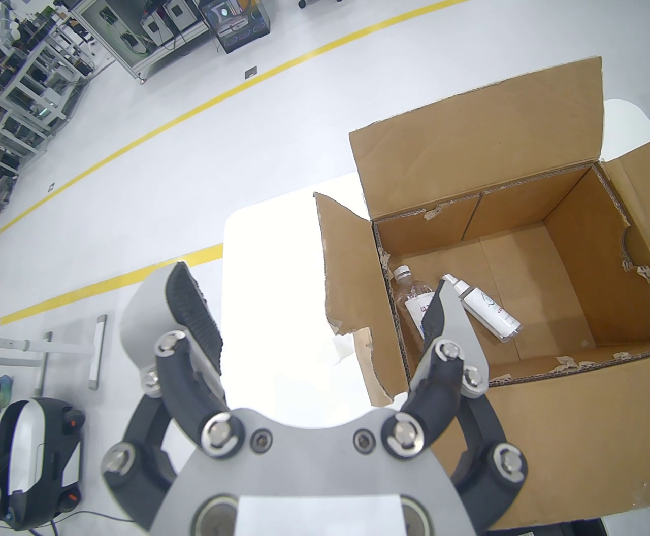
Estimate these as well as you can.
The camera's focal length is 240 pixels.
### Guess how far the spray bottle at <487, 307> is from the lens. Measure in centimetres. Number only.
38.2

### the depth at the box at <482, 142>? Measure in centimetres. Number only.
29.3

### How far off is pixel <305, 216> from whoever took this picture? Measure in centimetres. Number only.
59.4

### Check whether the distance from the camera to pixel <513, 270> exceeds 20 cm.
Yes.

